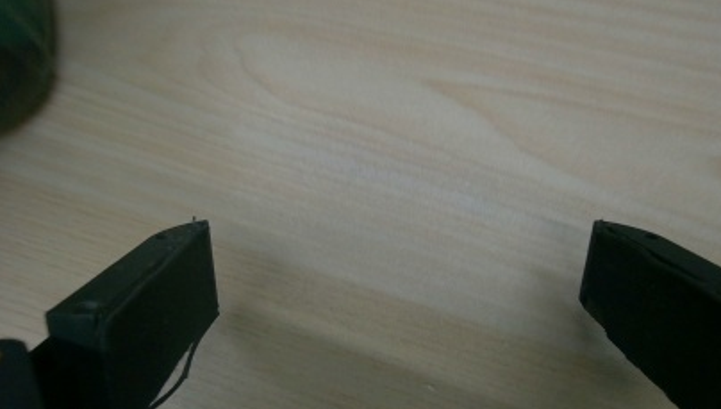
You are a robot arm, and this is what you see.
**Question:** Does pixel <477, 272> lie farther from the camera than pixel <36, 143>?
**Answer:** Nope.

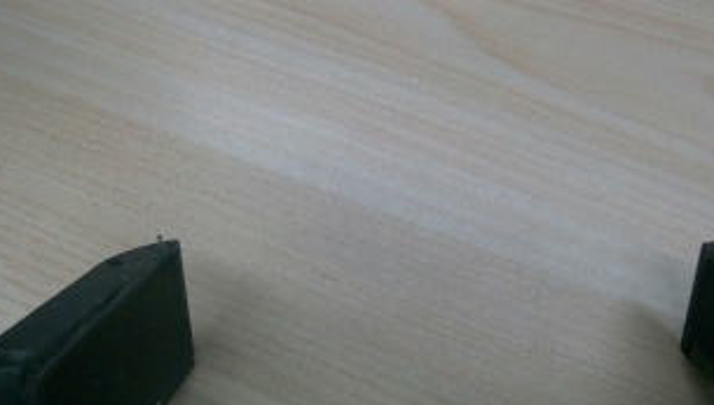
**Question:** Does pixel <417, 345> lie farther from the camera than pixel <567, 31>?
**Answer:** Nope.

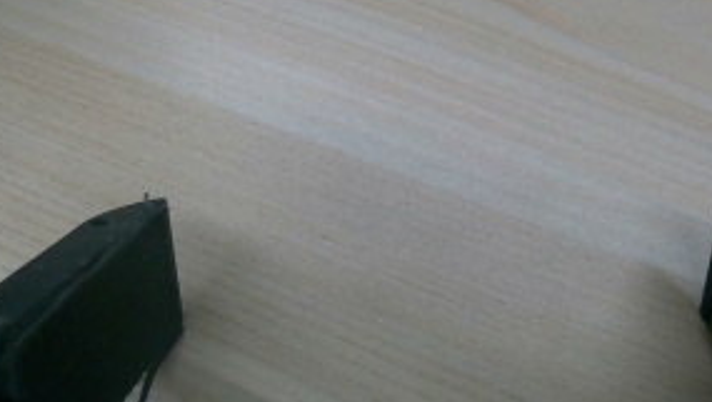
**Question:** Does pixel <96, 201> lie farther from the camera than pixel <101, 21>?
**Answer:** Nope.

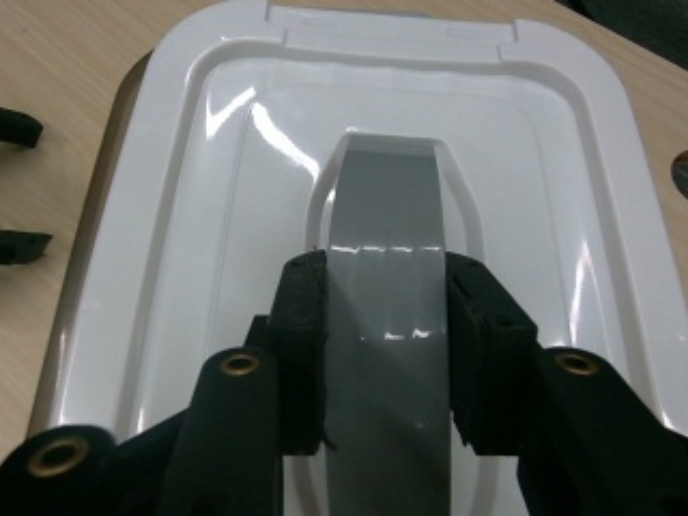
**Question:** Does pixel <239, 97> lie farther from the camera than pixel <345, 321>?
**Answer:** Yep.

